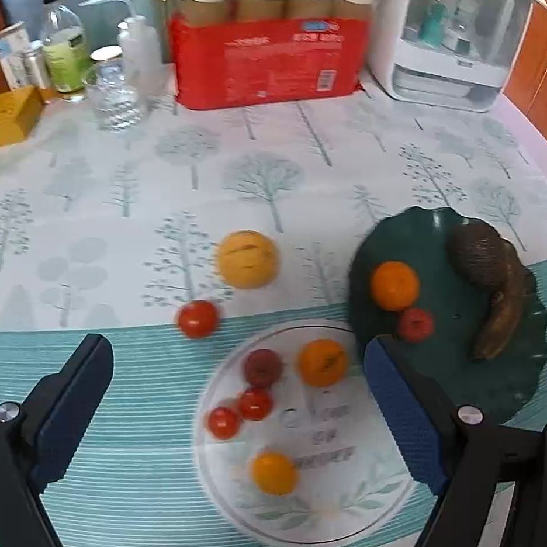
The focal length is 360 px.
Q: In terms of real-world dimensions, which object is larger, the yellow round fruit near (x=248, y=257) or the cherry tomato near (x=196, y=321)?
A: the yellow round fruit
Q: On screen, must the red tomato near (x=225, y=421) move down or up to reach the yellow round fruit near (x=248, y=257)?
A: up
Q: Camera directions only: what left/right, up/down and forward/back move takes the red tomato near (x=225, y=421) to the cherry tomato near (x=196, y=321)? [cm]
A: left 2.5 cm, up 6.9 cm and forward 4.5 cm
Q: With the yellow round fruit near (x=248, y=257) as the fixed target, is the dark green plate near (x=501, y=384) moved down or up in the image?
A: up
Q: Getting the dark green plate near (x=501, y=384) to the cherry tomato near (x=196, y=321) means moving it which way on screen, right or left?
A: left
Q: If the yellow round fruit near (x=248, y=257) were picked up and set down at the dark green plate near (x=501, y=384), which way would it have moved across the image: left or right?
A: right
